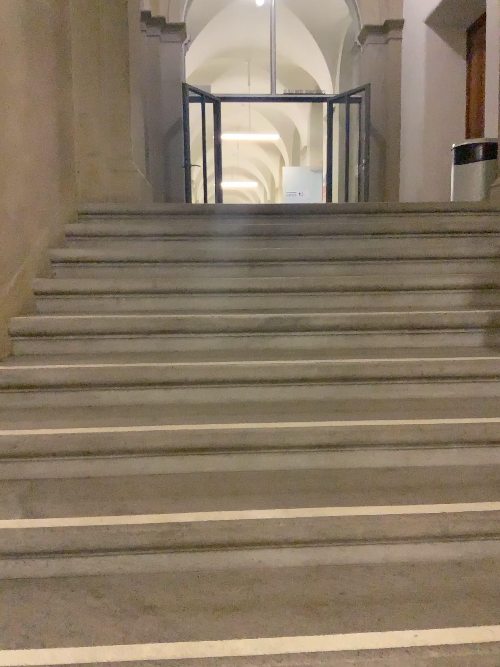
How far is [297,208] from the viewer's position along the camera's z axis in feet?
11.4

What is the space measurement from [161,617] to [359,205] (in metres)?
2.79

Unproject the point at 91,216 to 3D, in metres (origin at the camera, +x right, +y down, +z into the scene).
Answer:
(-0.94, -0.65, 3.30)

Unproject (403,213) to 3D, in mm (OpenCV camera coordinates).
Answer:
(955, -694, 3430)

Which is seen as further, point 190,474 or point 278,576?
point 190,474

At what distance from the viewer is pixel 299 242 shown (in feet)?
10.3

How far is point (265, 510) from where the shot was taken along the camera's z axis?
1523 mm

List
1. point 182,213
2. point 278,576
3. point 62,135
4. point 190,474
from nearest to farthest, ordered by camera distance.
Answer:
point 278,576, point 190,474, point 62,135, point 182,213

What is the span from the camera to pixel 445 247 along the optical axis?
3.06 m

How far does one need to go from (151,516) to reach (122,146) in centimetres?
293

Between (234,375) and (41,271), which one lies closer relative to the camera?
(234,375)

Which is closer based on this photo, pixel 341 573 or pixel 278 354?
pixel 341 573

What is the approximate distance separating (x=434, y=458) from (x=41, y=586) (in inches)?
47.7

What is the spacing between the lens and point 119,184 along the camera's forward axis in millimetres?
3740

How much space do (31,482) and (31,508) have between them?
149mm

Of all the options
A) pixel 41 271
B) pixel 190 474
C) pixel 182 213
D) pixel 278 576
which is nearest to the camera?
pixel 278 576

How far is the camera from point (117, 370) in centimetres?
214

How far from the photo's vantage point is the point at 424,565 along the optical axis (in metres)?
1.50

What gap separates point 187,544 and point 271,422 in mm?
540

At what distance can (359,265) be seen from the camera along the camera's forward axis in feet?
9.56

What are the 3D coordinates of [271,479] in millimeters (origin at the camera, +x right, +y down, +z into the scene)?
(69, 482, 1748)

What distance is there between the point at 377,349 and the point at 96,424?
116 cm

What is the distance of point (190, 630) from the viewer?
1263 mm
